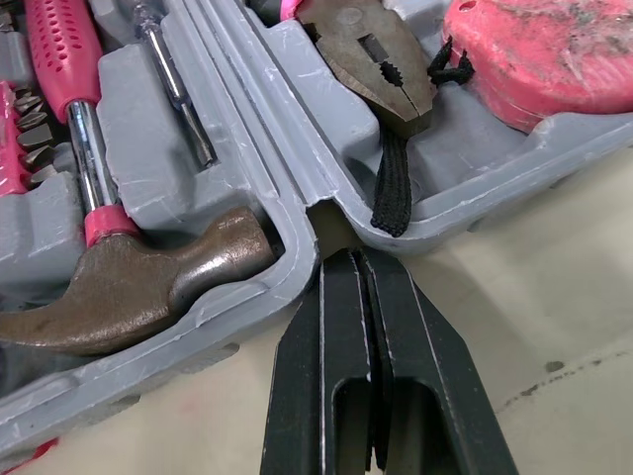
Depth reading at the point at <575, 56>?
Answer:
Maybe 9.5 centimeters.
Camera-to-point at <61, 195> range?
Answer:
10.2 centimeters, roughly.
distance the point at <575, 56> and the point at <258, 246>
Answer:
Approximately 9.0 centimeters.
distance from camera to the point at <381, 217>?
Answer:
It's 8.0 centimeters away.
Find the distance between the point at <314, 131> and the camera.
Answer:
I'd estimate 9.8 centimeters.
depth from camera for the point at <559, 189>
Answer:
Close to 10.3 centimeters.
